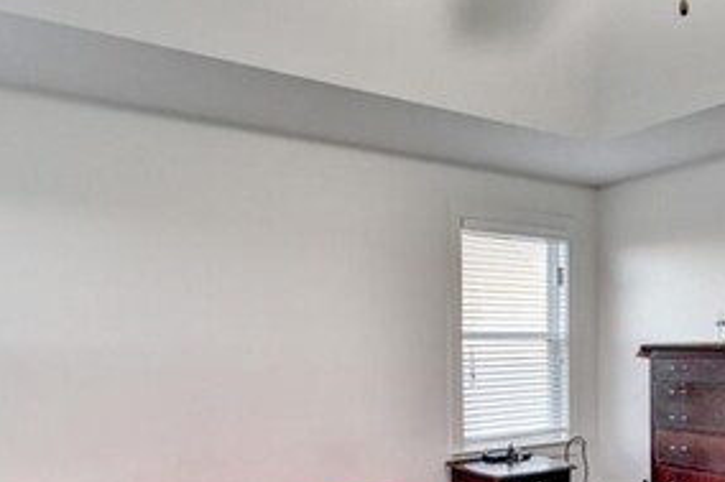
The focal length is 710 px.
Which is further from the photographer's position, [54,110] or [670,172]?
[670,172]

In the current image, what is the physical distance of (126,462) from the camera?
3.55 meters

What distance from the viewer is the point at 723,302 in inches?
166

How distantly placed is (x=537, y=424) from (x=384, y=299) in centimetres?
151

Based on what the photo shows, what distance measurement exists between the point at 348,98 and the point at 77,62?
115cm

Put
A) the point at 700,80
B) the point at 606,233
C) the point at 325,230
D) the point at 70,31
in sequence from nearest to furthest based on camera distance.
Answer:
the point at 70,31
the point at 700,80
the point at 325,230
the point at 606,233

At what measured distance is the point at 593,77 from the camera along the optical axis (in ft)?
13.0

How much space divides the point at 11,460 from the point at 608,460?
3738 millimetres

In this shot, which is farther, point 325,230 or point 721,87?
point 325,230

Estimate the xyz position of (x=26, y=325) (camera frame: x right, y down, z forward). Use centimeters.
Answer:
(-152, 41, 348)

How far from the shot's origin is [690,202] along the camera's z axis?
14.9 ft

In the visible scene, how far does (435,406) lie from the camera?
172 inches

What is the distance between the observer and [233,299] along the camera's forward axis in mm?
3914

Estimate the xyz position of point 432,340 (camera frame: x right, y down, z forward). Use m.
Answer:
(0.46, 0.64, 4.43)

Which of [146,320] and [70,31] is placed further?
[146,320]

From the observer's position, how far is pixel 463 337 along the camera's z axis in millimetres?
4556

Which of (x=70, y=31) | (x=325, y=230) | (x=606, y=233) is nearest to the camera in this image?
(x=70, y=31)

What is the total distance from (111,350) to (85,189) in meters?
0.78

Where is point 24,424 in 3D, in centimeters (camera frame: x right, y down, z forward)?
(-153, 86, 340)

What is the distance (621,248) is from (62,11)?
376cm

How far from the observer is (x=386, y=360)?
4.28 metres

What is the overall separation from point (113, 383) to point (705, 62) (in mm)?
3300

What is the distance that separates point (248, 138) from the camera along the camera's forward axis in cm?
408
